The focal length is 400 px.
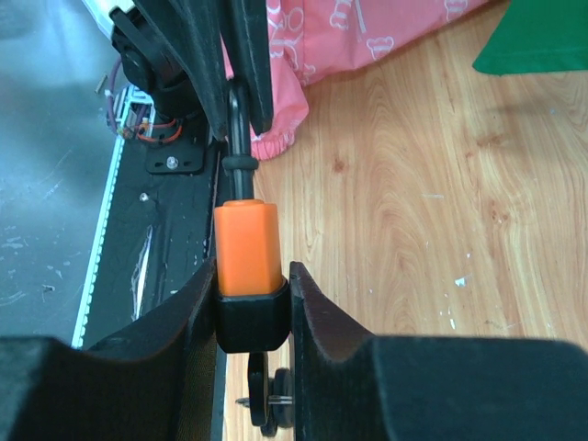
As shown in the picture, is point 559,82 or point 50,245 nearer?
point 50,245

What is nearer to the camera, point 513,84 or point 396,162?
point 396,162

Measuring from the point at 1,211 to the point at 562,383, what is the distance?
560mm

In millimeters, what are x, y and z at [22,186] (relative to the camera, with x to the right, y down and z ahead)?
(-332, -42, 463)

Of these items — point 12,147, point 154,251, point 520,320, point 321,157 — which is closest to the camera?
point 520,320

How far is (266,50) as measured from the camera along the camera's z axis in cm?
12.3

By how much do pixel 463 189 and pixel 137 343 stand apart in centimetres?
41.3

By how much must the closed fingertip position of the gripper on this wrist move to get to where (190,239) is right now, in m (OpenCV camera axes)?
(-0.099, 0.002, 0.275)

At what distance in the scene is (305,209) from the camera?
16.87 inches

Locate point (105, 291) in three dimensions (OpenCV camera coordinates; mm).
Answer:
(-197, 74, 402)

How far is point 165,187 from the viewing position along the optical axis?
1.469ft

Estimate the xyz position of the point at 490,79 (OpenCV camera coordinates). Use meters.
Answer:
(0.232, -0.168, 0.478)

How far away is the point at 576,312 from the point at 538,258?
0.06 m

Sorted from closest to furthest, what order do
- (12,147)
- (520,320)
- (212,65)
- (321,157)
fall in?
(212,65)
(520,320)
(321,157)
(12,147)

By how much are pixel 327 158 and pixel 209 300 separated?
1.184 feet

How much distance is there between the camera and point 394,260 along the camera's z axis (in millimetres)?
399

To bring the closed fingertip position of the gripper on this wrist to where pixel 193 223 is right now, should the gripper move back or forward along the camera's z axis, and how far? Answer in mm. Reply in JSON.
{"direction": "forward", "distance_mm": 282}

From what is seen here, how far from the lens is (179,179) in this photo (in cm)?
45.2

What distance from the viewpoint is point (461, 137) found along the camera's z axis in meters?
0.45

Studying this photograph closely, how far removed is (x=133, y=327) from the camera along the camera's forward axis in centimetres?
8.2

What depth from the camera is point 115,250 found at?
420mm

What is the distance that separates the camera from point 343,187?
436 millimetres

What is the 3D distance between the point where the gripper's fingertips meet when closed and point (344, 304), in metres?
0.25

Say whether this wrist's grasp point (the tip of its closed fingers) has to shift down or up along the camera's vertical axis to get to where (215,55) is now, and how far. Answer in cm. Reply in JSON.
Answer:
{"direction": "up", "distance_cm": 6.9}

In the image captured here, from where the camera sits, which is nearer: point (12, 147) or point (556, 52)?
point (556, 52)

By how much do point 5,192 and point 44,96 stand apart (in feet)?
0.49

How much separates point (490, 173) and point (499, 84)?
0.407ft
